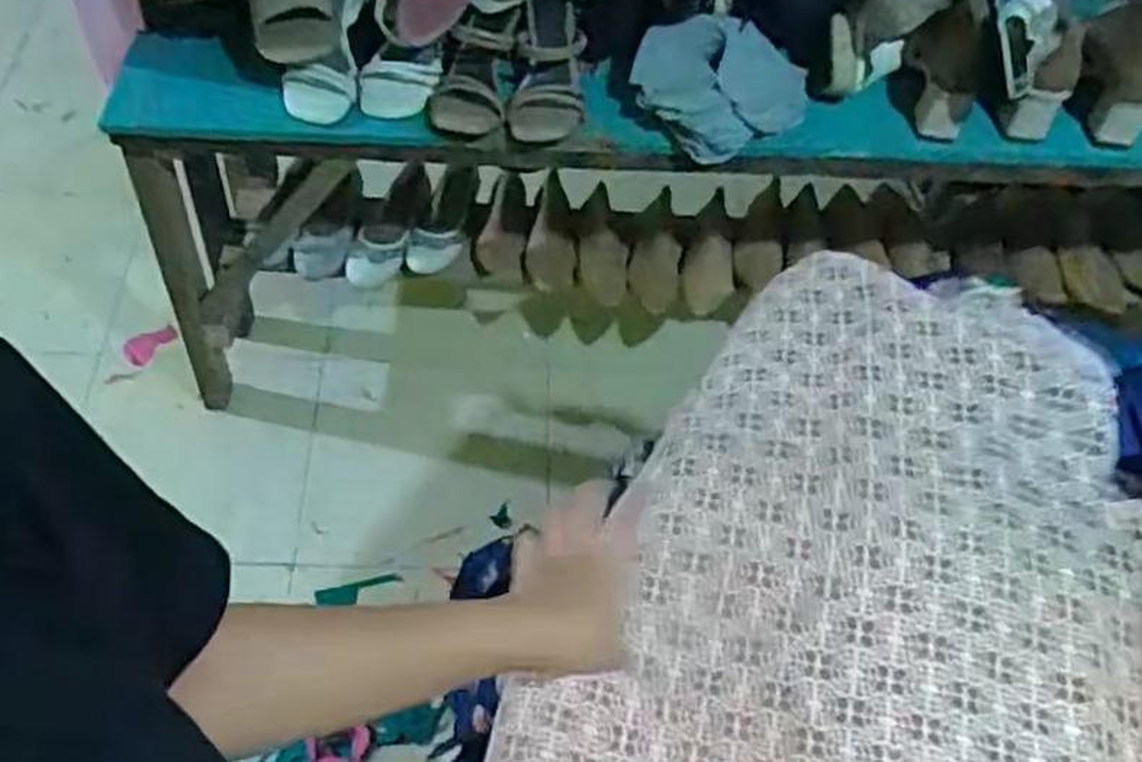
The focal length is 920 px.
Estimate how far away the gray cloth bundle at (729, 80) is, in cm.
110.9
